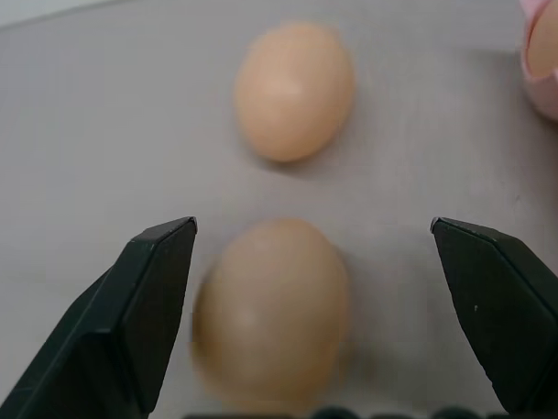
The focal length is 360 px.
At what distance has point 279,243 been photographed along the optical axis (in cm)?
9.0

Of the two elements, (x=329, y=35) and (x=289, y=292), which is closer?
(x=289, y=292)

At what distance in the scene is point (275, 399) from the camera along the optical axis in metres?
0.08

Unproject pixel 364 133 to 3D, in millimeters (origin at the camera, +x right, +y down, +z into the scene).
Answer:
(32, -28, 135)

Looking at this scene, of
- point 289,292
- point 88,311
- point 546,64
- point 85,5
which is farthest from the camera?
point 85,5

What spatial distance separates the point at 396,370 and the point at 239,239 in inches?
2.15

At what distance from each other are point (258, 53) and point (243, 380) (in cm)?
9.3

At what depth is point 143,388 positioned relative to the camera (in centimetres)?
6.7

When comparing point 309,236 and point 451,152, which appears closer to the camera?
point 309,236

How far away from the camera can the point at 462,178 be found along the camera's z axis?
12.4 cm

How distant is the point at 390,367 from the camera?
96mm

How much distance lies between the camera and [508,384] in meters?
0.07

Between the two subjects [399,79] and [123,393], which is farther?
[399,79]

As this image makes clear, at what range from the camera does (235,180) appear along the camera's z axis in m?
0.13

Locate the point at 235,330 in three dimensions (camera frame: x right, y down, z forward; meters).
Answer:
(-0.010, 0.027, 0.080)

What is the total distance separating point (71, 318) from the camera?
6.1 centimetres

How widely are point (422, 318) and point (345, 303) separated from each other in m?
0.03

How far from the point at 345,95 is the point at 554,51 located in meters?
0.06

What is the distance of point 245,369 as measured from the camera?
7.8 cm

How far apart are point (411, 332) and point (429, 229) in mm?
34

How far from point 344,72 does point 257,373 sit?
0.09 metres

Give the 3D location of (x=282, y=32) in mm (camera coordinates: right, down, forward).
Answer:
(1, -55, 112)

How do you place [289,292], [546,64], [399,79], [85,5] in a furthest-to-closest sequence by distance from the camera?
[85,5] → [399,79] → [546,64] → [289,292]
